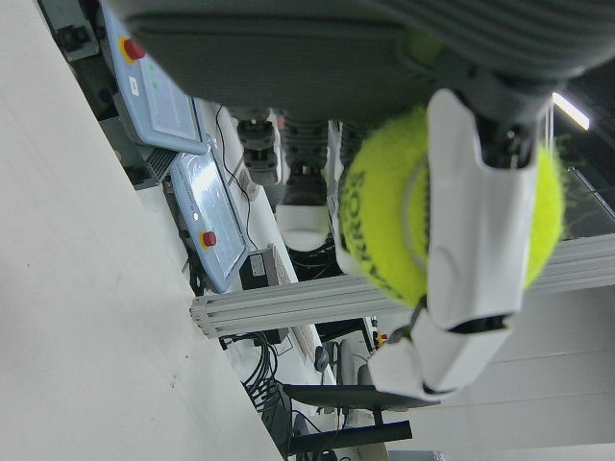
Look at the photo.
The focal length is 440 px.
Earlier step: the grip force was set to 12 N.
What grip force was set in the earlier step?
12 N
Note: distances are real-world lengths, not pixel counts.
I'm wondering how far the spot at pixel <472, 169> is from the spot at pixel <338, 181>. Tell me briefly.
It's about 6.6 centimetres.
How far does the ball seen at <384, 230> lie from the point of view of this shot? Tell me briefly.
Close to 10.3 centimetres.
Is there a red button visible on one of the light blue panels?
Yes, a red button is visible on a light blue panel.
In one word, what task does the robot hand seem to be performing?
Grasping
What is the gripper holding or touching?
The gripper is holding a yellow-green tennis ball.
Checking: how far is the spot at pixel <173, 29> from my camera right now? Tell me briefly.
Around 7.8 centimetres.
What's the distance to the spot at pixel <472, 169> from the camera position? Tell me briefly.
7.6 centimetres or so.
